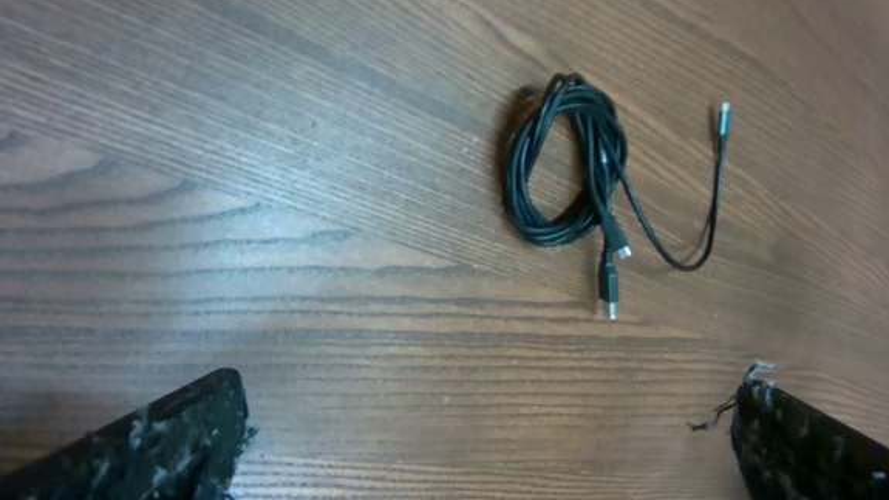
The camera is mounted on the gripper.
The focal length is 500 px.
Relative to my fingers, the small plug at (x=606, y=268) is on my right.
Relative to the camera, the small plug at (x=606, y=268) sits at a depth of 35cm.
